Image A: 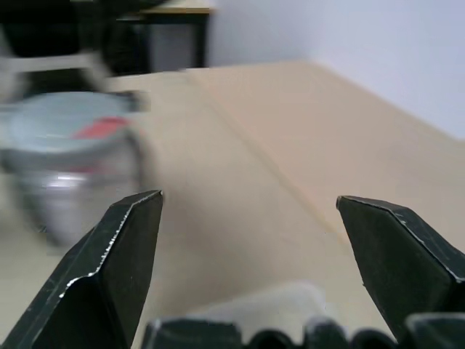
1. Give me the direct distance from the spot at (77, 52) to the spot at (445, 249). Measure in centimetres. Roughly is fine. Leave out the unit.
17
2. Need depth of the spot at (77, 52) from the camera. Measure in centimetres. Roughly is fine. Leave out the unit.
14
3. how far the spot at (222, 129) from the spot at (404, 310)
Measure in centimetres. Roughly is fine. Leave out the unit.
44
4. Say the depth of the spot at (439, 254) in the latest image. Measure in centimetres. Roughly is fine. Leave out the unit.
6
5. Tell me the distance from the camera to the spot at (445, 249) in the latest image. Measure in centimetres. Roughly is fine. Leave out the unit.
6
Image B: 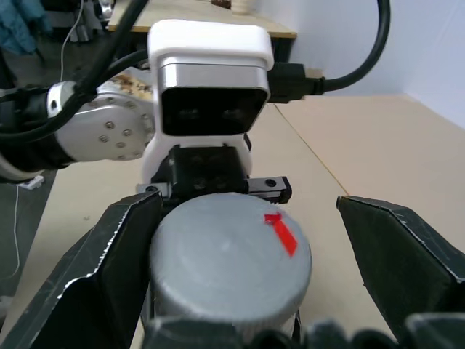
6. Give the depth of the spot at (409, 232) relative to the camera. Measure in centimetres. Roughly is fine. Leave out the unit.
7
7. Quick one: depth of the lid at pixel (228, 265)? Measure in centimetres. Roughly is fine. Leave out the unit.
8
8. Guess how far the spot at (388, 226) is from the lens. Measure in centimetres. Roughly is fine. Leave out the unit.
7
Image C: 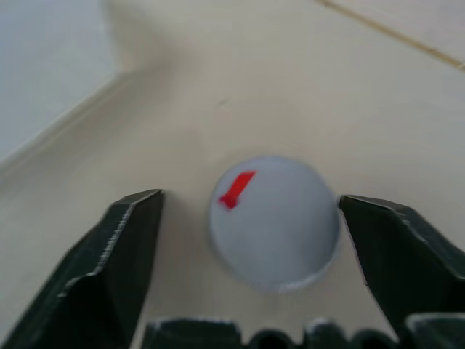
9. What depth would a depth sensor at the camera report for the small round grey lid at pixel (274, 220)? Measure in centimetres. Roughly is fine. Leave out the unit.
9
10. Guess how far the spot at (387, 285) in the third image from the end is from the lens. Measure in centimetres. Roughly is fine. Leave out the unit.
7
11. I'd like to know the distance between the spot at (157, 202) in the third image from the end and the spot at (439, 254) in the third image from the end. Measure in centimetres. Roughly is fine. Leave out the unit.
8
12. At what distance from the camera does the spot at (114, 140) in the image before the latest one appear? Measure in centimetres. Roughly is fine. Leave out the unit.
20
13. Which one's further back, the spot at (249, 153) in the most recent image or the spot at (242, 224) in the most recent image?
spot at (249, 153) in the most recent image
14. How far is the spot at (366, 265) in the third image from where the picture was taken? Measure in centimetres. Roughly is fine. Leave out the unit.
8
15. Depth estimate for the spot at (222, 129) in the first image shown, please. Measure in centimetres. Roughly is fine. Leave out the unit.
49
